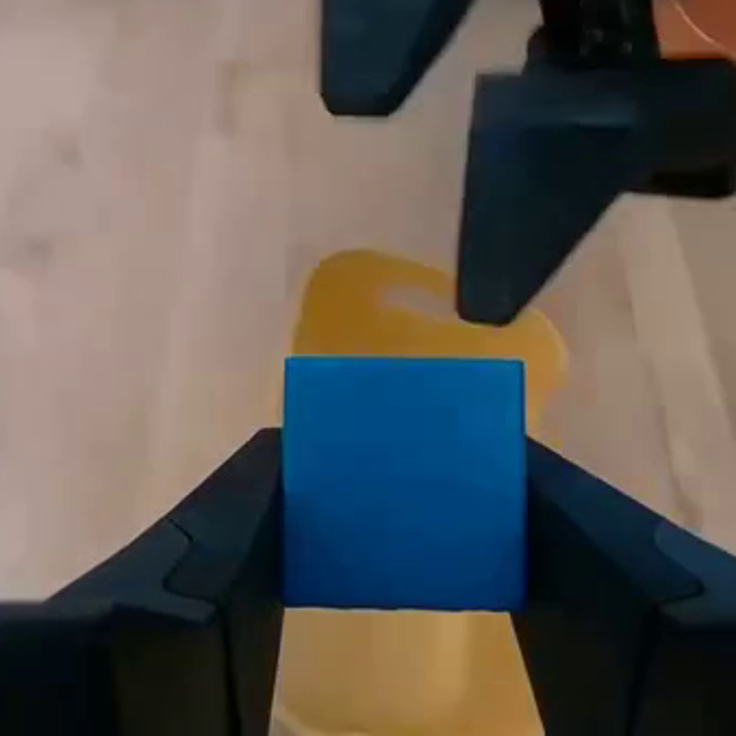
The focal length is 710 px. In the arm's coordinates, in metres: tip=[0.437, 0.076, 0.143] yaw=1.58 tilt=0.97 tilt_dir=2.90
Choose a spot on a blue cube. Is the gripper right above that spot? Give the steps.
Blue cube: pixel (402, 483)
Going straight down, the gripper lands at: (390, 475)
Gap right in the picture ≈ -0.008 m
Gap up in the picture ≈ -0.012 m
Picture right, in the arm's axes = (cos(yaw), sin(yaw)) = (cos(1.58), sin(1.58)) = (-0.009, 1.000)
Picture up, in the arm's axes = (-sin(yaw), cos(yaw)) = (-1.000, -0.009)
Move = gap right × picture right + gap up × picture up = -0.008 × (-0.009, 1.000) + (-0.012) × (-1.000, -0.009) = (0.012, -0.008) m
New position = tip + move = (0.437, 0.076) + (0.012, -0.008) = (0.449, 0.068) m
Length of the move = √(0.012² + (-0.008)²) = 0.014 m
Lined up (within 0.02 m)? 0.014 < 0.02, so yes
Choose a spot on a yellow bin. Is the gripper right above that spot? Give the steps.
Yellow bin: pixel (424, 320)
Going straight down, the gripper lands at: (390, 475)
Gap right in the picture ≈ 0.066 m
Gap up in the picture ≈ 0.113 m
Picture right, in the arm's axes = (cos(yaw), sin(yaw)) = (cos(1.58), sin(1.58)) = (-0.009, 1.000)
Picture up, in the arm's axes = (-sin(yaw), cos(yaw)) = (-1.000, -0.009)
Move = gap right × picture right + gap up × picture up = 0.066 × (-0.009, 1.000) + 0.113 × (-1.000, -0.009) = (-0.114, 0.065) m
New position = tip + move = (0.437, 0.076) + (-0.114, 0.065) = (0.323, 0.141) m
Length of the move = √((-0.114)² + 0.065²) = 0.131 m
Lined up (within 0.02 m)? 0.131 ≥ 0.02, so no
